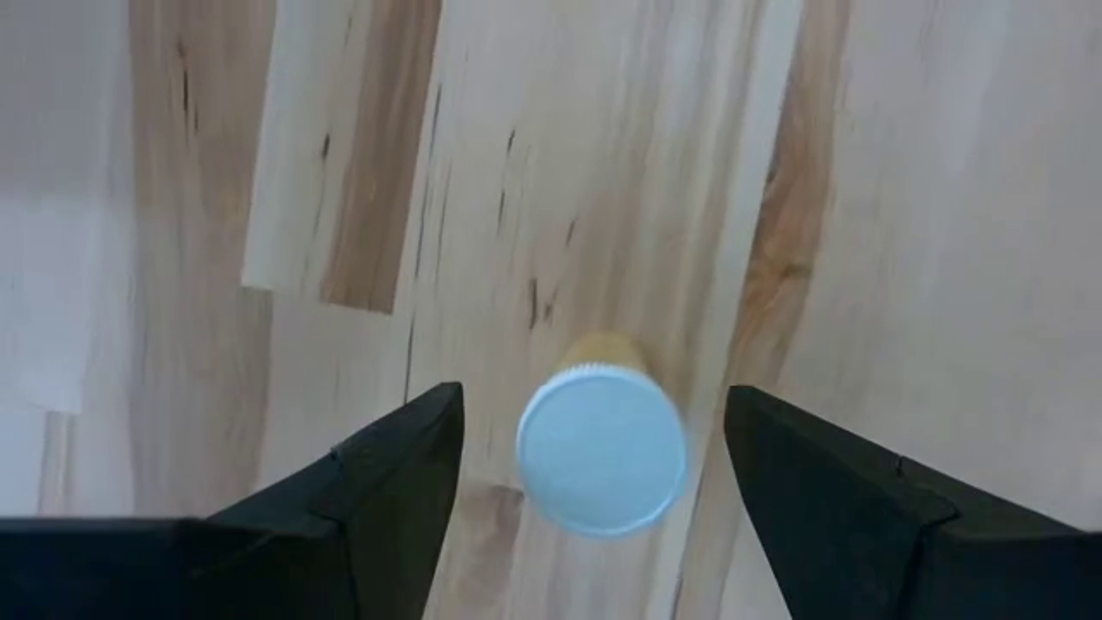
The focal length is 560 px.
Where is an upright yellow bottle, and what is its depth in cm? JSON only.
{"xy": [601, 452], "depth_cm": 7.7}
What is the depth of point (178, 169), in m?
0.147
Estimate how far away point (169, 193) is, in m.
0.148
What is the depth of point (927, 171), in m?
0.130
